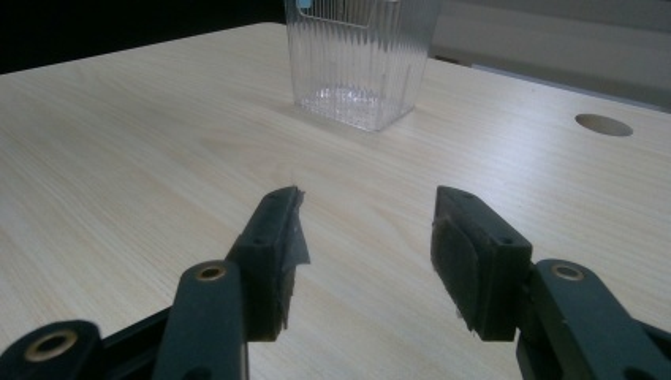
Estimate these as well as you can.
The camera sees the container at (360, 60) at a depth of 26.7 cm.
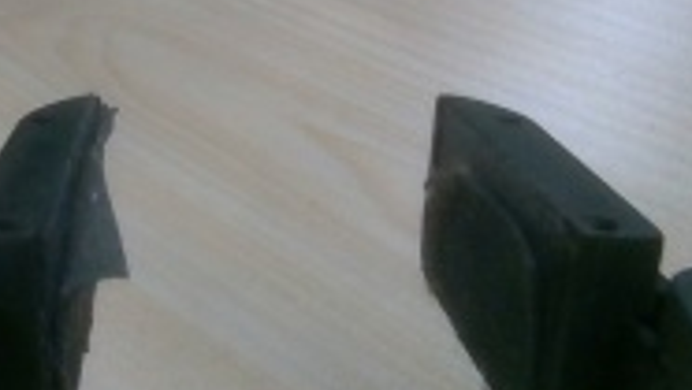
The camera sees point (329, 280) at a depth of 18.3 cm.
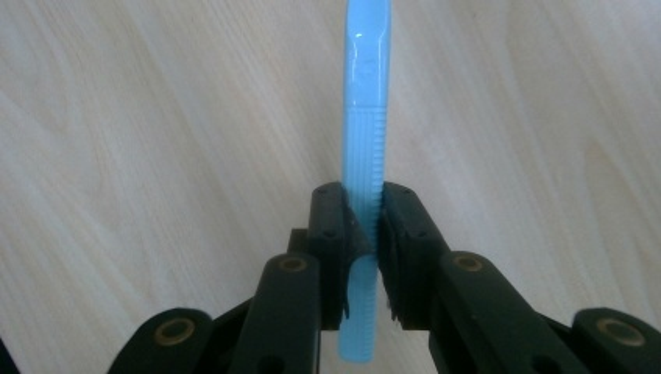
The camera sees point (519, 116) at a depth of 14.3 cm.
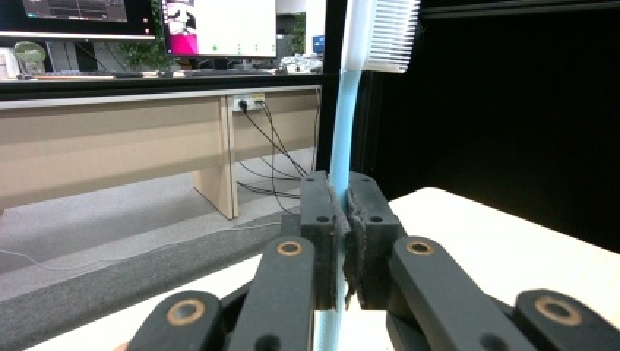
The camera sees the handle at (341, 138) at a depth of 9.6 cm.
